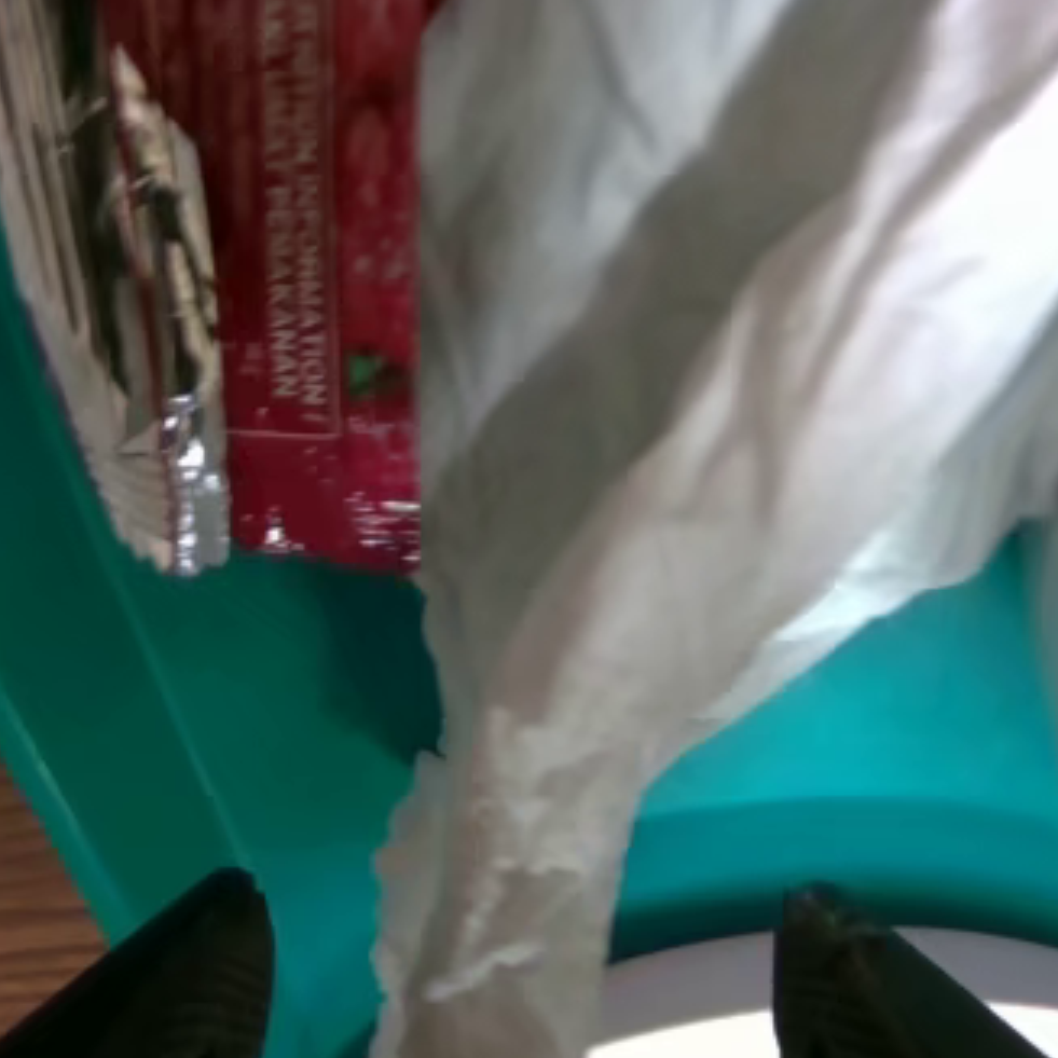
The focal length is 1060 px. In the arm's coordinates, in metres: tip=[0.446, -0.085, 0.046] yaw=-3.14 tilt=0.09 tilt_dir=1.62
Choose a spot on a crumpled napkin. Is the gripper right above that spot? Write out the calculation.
Crumpled napkin: pixel (525, 842)
Where the gripper would land: (518, 925)
Offset right in the image ≈ 0.000 m
Offset up in the image ≈ 0.013 m
Image right, in the arm's axes = (cos(yaw), sin(yaw)) = (cos(-3.14), sin(-3.14)) = (-1.000, -0.002)
Image up, in the arm's axes = (-sin(yaw), cos(yaw)) = (0.002, -1.000)
Move = offset right × image right + offset up × image up = 0.000 × (-1.000, -0.002) + 0.013 × (0.002, -1.000) = (0.000, -0.013) m
Target = tip + move = (0.446, -0.085) + (0.000, -0.013) = (0.446, -0.098) m
Distance to move = √(0.000² + (-0.013)²) = 0.013 m
Lined up (within 0.02 m)? 0.013 < 0.02, so yes
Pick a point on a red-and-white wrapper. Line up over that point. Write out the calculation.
Red-and-white wrapper: pixel (312, 292)
Where the gripper would land: (518, 925)
Offset right in the image ≈ -0.017 m
Offset up in the image ≈ 0.053 m
Image right, in the arm's axes = (cos(yaw), sin(yaw)) = (cos(-3.14), sin(-3.14)) = (-1.000, -0.002)
Image up, in the arm's axes = (-sin(yaw), cos(yaw)) = (0.002, -1.000)
Move = offset right × image right + offset up × image up = -0.017 × (-1.000, -0.002) + 0.053 × (0.002, -1.000) = (0.017, -0.053) m
Target = tip + move = (0.446, -0.085) + (0.017, -0.053) = (0.463, -0.138) m
Distance to move = √(0.017² + (-0.053)²) = 0.056 m
Lined up before the move (within 0.02 m)? 0.056 ≥ 0.02, so no
